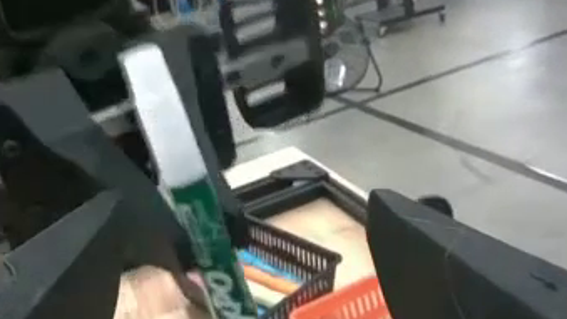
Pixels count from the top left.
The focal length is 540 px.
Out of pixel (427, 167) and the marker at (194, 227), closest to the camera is the marker at (194, 227).
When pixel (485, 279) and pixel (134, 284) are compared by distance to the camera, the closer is pixel (485, 279).
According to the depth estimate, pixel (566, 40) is 3.78 m from the camera.
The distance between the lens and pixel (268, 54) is 0.21 m.
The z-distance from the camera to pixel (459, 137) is 2.78 m.
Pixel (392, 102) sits 3.34 m from the camera.
